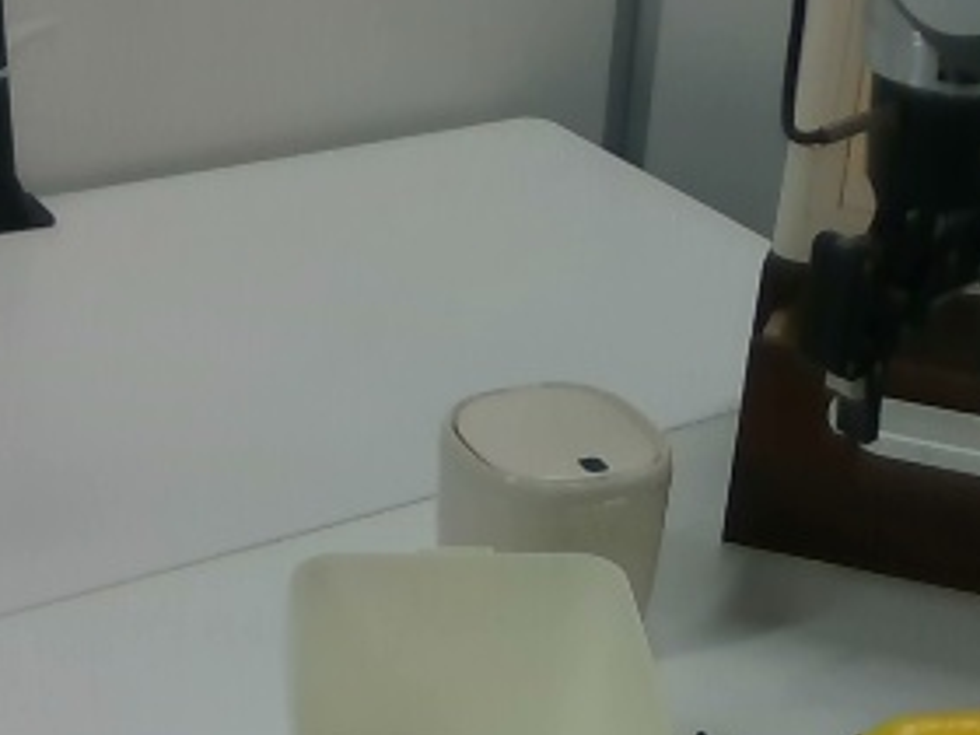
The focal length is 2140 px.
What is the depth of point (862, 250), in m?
0.906
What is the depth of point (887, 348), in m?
0.948
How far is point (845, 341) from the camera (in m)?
0.927
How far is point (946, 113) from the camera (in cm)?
88.2
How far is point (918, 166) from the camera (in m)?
0.900
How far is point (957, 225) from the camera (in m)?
0.939
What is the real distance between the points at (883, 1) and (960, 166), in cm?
7.6
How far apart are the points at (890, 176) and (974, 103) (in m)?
0.046
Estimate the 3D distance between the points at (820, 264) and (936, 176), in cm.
6.1
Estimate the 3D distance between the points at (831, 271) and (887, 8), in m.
0.112
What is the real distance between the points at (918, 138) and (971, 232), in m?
0.069
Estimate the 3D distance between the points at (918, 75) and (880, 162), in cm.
5.3
